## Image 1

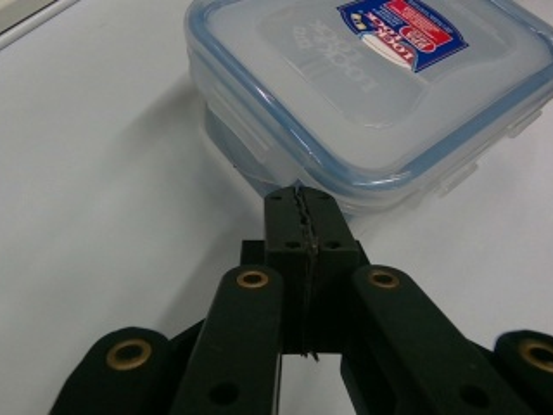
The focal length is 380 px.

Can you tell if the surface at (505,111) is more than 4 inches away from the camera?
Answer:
Yes
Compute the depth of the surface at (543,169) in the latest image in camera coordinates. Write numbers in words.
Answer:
Seven inches
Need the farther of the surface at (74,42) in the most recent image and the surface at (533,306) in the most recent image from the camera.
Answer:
The surface at (74,42) in the most recent image
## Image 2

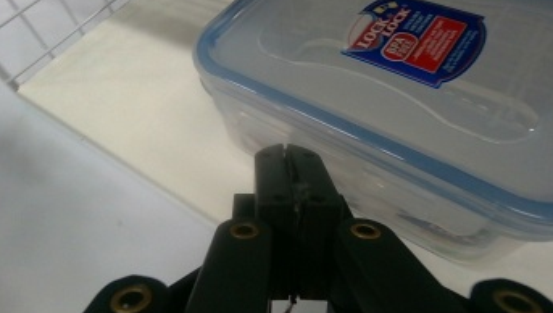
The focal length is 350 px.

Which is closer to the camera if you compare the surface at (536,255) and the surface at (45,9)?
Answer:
The surface at (536,255)
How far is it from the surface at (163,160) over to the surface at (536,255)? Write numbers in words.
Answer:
Six inches
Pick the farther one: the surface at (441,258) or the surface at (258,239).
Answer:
The surface at (441,258)
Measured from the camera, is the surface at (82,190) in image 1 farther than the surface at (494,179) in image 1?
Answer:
No
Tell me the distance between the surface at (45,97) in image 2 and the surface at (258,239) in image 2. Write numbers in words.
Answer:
Seven inches
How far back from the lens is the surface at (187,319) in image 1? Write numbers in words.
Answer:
Five inches
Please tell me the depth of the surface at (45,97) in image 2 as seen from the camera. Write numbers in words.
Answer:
Seven inches
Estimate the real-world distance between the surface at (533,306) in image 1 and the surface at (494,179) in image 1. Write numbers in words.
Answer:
Two inches
